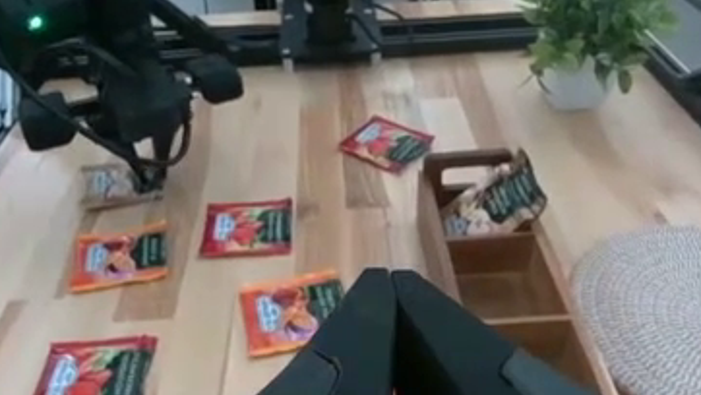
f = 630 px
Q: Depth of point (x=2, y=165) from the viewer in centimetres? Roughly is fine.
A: 62 centimeters
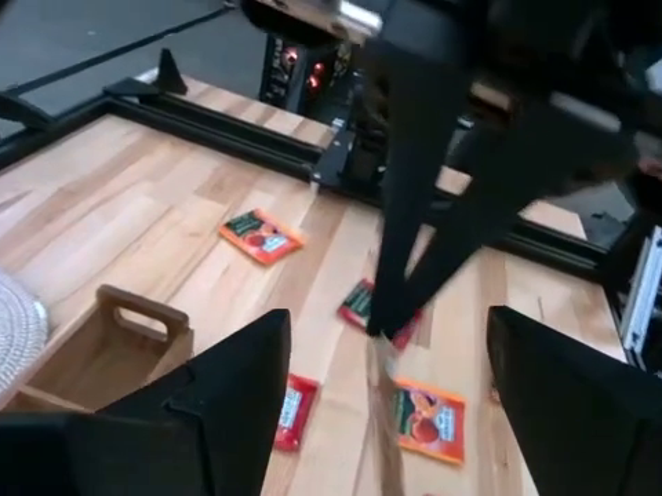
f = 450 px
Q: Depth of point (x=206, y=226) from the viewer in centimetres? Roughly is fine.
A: 50 centimeters
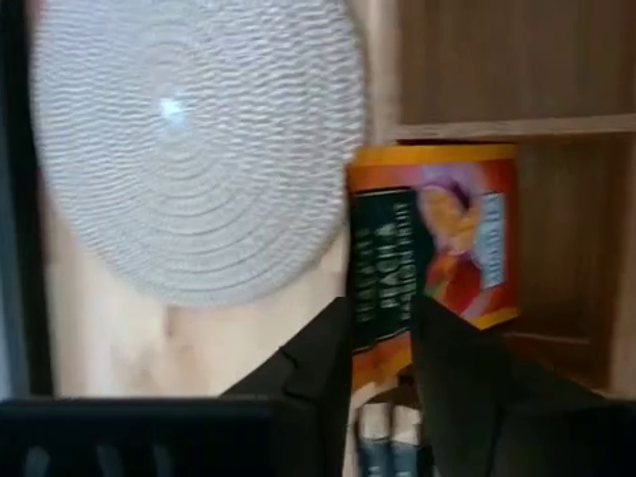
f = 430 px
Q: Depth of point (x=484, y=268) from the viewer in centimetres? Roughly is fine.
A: 14 centimeters
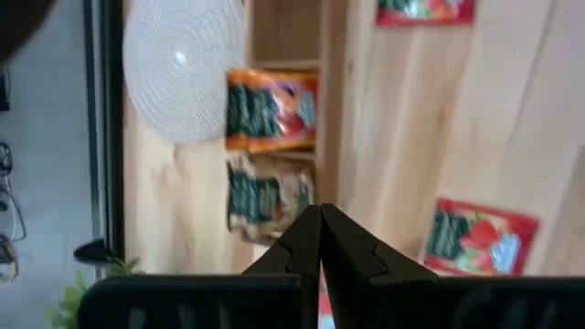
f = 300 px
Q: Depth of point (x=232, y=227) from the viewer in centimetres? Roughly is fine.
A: 27 centimeters
